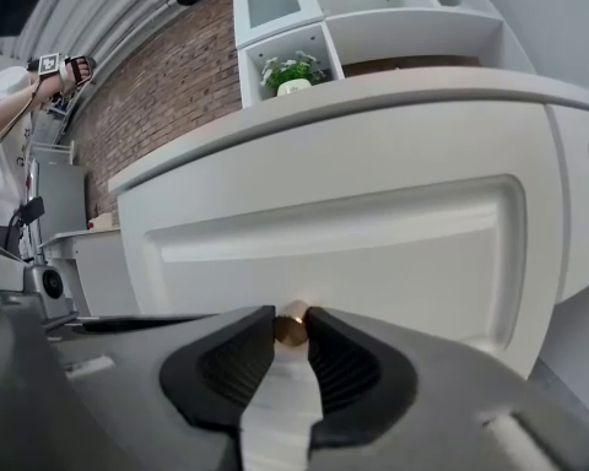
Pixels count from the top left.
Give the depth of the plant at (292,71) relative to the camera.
16.9 inches
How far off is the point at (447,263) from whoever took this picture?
3.6 inches
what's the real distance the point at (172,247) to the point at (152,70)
68.0 inches
